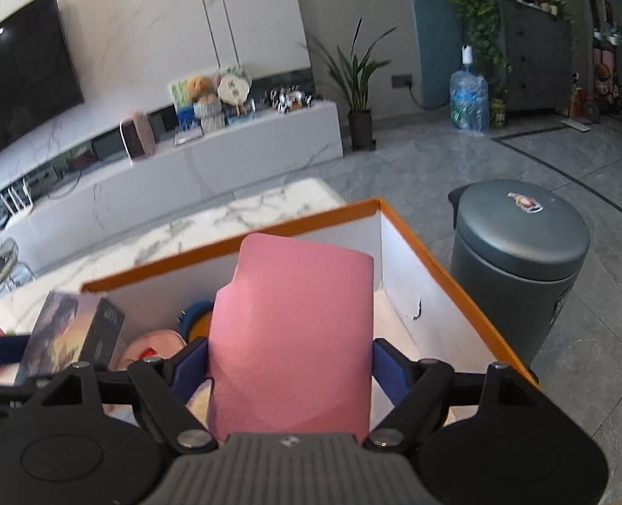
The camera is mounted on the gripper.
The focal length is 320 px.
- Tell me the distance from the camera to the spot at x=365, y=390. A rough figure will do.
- approx. 12 cm
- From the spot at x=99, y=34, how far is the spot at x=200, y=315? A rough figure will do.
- approx. 170 cm
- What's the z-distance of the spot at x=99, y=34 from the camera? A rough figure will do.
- approx. 110 cm
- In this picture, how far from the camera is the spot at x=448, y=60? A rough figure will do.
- approx. 186 cm
